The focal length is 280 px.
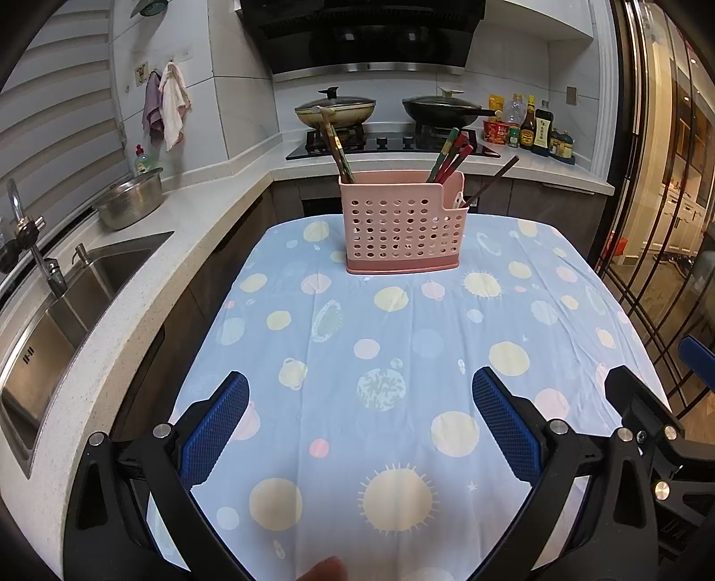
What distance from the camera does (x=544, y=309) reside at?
0.342 meters

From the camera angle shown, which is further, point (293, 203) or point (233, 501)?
point (293, 203)

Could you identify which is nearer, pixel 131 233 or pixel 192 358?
pixel 192 358

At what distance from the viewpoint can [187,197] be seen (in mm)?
673

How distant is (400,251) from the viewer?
0.403 meters

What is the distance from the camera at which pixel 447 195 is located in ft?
1.309

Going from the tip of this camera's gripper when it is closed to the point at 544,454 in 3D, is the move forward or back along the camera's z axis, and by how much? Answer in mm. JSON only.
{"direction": "back", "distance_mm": 75}

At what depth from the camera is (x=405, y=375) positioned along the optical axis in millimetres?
287

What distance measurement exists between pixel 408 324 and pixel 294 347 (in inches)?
5.67

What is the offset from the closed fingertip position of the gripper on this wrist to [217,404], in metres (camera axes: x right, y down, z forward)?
(-0.049, 0.006, -0.049)

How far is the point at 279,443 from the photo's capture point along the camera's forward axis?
232 mm

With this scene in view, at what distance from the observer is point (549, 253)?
0.452 meters

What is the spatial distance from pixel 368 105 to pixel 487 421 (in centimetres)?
105.9

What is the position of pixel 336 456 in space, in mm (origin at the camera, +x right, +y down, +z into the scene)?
(-20, 155, 221)

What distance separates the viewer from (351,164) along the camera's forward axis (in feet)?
2.503

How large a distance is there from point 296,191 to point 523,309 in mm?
738

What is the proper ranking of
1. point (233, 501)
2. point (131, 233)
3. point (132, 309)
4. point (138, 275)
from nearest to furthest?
point (233, 501) → point (132, 309) → point (138, 275) → point (131, 233)

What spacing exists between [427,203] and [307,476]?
1.154 ft

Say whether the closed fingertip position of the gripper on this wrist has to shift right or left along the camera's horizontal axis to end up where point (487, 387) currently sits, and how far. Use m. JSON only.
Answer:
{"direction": "right", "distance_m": 0.051}

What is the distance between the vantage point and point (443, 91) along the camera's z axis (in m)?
0.812

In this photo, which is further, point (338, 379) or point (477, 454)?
point (338, 379)

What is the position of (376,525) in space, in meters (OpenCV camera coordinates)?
(0.016, 0.199, 0.169)

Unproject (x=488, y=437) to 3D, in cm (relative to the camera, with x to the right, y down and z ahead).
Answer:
(12.9, 14.5, 22.1)

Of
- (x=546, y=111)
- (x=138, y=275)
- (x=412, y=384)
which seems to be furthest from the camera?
(x=546, y=111)

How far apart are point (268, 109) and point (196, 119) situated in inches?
19.18

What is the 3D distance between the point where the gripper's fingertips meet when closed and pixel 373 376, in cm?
17.0

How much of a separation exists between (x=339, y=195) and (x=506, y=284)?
0.616 m
